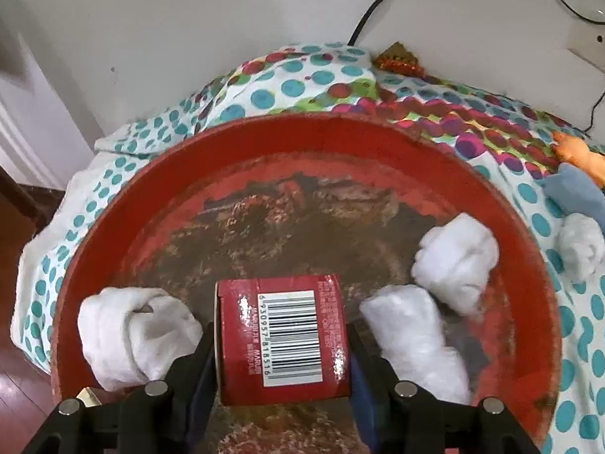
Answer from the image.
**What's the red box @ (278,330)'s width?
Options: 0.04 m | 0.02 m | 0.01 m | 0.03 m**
0.04 m

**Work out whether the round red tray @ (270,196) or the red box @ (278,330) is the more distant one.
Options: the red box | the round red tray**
the round red tray

